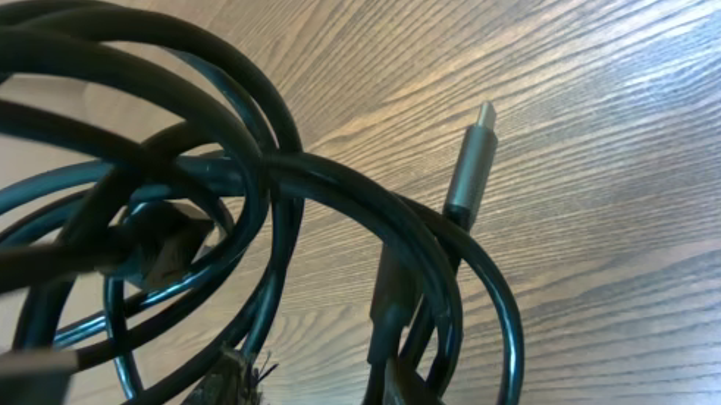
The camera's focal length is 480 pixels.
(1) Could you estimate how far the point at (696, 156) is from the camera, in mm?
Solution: 267 mm
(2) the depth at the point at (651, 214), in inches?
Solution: 11.2 in
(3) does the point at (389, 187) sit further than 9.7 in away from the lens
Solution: Yes
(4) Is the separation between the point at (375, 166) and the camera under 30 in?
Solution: Yes
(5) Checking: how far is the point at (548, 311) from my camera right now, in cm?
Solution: 33.5 cm
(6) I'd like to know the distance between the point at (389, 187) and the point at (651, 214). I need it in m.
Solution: 0.193 m
